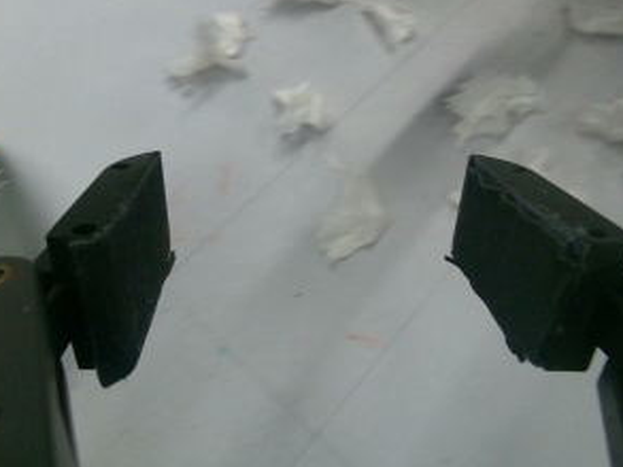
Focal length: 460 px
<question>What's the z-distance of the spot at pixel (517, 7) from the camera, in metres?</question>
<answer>0.29 m.</answer>
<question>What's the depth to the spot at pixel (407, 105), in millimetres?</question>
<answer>253 mm.</answer>
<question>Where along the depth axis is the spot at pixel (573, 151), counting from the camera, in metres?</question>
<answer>0.24 m.</answer>
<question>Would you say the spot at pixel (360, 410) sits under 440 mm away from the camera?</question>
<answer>Yes.</answer>
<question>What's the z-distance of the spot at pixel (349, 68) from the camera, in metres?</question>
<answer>0.27 m.</answer>
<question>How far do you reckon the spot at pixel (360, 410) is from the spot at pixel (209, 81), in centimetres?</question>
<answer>19 cm.</answer>
